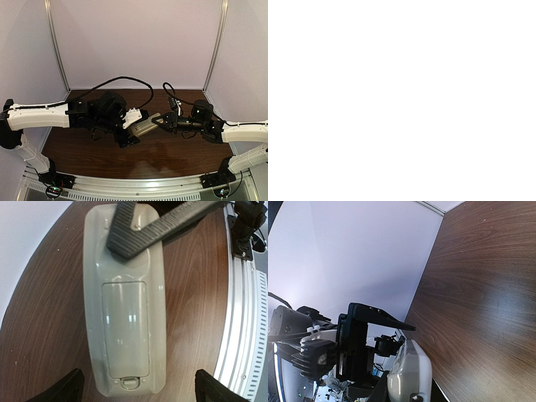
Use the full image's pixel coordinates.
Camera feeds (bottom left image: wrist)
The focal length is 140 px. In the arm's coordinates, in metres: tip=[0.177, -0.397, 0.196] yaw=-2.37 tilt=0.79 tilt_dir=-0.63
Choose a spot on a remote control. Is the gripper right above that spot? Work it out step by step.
Remote control: at (125, 326)
Spot straight below the gripper: (139, 378)
Offset right in the image ≈ -0.001 m
Offset up in the image ≈ 0.032 m
Image right, in the arm's axes = (cos(yaw), sin(yaw)) = (cos(-2.37), sin(-2.37)) = (-0.717, -0.697)
Image up, in the arm's axes = (-sin(yaw), cos(yaw)) = (0.697, -0.717)
Move = offset right · image right + offset up · image up = -0.001 · (-0.717, -0.697) + 0.032 · (0.697, -0.717) = (0.023, -0.022) m
New position = tip + move = (0.177, -0.397) + (0.023, -0.022) = (0.200, -0.419) m
Distance to move = √(0.023² + (-0.022)²) = 0.032 m
Lined up (within 0.02 m)? 0.032 ≥ 0.02, so no
